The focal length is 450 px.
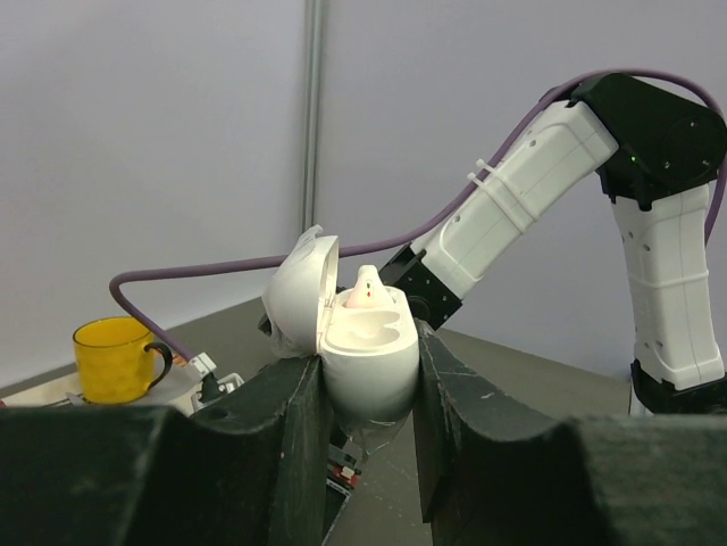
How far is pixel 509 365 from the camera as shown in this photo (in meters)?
0.747

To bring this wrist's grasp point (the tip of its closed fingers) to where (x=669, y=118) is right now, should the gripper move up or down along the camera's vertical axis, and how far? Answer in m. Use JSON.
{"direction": "up", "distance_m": 0.137}

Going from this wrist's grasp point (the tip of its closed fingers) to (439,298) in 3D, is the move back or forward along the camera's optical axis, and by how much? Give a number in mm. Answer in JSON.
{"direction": "forward", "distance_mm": 225}

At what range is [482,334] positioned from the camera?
2.950 ft

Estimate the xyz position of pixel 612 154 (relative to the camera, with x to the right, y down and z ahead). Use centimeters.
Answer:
(19.4, -9.5, 35.1)

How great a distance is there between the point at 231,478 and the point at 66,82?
0.714 metres

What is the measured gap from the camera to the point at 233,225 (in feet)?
2.904

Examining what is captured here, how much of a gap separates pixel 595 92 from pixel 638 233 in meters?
0.136

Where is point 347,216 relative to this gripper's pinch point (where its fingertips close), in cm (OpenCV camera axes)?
(-5.2, -14.9, 86.7)

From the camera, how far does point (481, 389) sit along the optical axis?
88mm

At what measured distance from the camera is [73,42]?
0.580 m

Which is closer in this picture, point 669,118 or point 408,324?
point 408,324

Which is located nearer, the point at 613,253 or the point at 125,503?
the point at 125,503

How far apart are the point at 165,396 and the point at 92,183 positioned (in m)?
0.327

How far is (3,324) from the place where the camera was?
1.903 ft

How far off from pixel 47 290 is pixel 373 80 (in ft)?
2.268

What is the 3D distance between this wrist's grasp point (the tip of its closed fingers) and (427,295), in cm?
22.8

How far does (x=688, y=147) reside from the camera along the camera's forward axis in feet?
1.111

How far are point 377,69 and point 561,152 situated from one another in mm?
650

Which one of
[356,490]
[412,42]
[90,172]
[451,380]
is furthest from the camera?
[412,42]

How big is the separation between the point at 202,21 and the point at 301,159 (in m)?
0.351

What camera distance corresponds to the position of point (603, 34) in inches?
27.14

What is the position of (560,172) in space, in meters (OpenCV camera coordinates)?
(0.155, -0.082, 0.357)

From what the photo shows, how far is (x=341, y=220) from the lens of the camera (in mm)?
1025

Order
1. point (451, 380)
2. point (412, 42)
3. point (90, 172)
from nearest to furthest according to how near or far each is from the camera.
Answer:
1. point (451, 380)
2. point (90, 172)
3. point (412, 42)

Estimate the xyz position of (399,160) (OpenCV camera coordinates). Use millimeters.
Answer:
(62, -233, 919)

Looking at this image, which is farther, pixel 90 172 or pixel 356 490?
pixel 90 172
